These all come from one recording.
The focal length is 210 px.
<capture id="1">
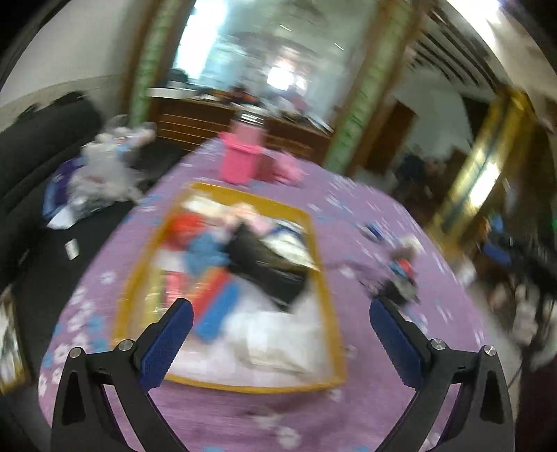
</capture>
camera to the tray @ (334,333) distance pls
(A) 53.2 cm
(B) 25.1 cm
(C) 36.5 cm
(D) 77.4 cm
B
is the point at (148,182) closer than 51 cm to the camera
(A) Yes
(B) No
B
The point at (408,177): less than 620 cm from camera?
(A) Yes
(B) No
A
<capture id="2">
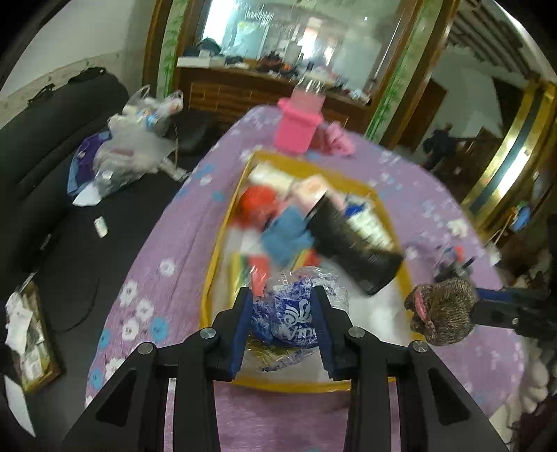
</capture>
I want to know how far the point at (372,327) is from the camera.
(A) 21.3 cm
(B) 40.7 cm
A
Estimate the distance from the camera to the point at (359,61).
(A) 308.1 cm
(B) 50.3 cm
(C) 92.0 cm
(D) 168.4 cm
C
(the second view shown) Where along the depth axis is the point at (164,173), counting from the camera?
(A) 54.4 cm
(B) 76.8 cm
B
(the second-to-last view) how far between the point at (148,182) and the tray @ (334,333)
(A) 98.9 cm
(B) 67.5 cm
A
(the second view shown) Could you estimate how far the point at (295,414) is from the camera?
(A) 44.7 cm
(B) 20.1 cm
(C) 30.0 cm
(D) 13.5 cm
D
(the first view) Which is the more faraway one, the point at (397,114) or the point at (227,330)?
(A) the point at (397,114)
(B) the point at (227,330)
A
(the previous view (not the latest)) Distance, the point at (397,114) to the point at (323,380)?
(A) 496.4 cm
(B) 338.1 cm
A
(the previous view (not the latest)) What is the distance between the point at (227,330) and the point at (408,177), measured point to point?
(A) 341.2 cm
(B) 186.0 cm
A
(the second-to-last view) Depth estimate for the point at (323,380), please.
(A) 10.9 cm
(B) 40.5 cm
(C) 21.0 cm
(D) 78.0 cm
C
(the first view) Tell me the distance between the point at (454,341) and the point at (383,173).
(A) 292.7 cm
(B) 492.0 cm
B
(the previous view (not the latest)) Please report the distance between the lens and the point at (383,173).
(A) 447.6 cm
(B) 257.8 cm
A
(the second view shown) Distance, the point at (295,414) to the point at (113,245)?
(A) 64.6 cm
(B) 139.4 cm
A
